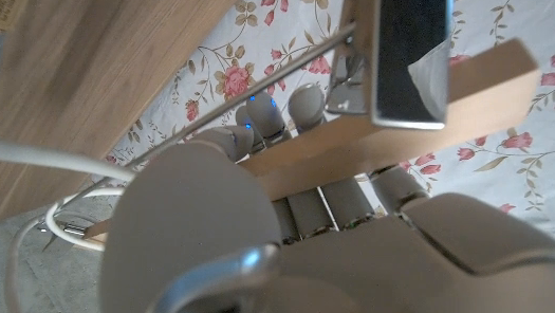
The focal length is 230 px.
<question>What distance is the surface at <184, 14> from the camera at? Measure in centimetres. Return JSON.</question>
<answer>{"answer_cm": 36.0}</answer>
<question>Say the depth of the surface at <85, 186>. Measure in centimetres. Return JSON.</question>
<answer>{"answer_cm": 68.7}</answer>
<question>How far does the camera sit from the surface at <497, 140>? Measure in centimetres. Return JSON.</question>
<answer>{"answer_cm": 32.2}</answer>
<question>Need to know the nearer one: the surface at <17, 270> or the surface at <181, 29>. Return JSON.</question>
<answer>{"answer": "surface at <181, 29>"}</answer>
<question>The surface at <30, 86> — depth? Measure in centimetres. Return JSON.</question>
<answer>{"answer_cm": 29.9}</answer>
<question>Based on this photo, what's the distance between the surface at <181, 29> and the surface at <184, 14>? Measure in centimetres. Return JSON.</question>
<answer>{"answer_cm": 2.6}</answer>
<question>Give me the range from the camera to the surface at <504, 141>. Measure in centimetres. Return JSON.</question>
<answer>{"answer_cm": 31.9}</answer>
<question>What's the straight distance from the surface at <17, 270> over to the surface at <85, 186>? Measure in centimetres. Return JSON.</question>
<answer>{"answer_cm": 23.4}</answer>
